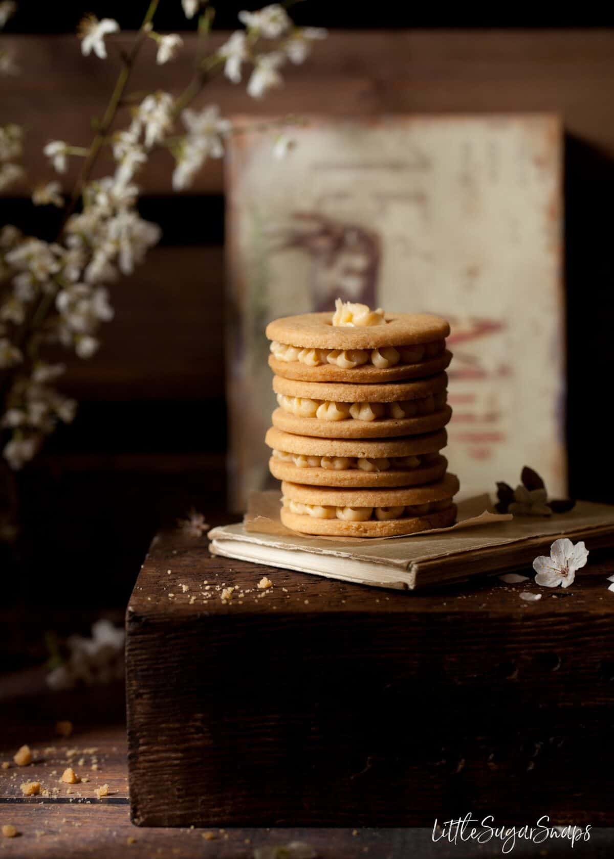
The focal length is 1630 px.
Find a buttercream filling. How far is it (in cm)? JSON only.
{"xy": [357, 356], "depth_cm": 53.7}
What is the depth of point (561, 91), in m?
0.775
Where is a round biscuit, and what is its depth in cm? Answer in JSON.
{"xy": [358, 335], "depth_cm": 53.4}
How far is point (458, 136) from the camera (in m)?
0.762
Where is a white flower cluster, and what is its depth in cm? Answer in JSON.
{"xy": [91, 659], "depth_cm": 69.8}
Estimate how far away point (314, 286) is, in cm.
77.1
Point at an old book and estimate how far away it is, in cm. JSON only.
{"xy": [409, 258], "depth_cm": 76.6}
